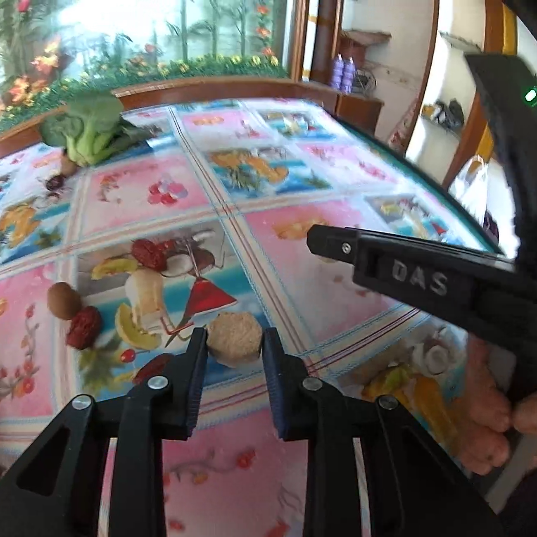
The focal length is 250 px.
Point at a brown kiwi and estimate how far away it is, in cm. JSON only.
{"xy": [63, 300], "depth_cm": 12.9}
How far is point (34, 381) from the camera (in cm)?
11.0
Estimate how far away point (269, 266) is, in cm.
17.6
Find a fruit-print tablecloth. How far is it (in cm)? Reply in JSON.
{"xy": [319, 289], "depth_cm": 16.5}
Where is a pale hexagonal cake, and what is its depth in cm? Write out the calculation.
Position in the image: (235, 338)
Endpoints: (234, 312), (234, 367)
Span in the image = 367 - 312 = 55 px
True span ≈ 2.7 cm
Depth = focal length × true span / span in the image = 250 × 2.7 / 55 = 12.3 cm
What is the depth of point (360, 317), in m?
0.15
